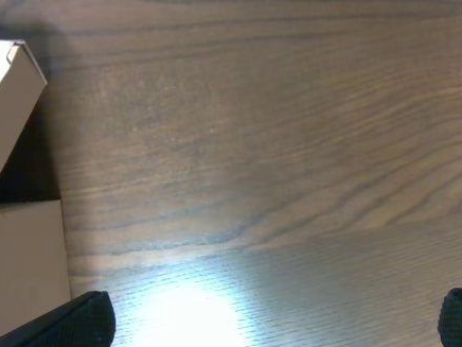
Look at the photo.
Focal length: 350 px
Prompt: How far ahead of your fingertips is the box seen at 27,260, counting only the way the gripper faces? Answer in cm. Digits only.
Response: 15.2

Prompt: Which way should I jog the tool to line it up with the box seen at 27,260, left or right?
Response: left

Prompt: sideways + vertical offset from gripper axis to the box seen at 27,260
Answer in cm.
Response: left by 20.0; down by 9.4

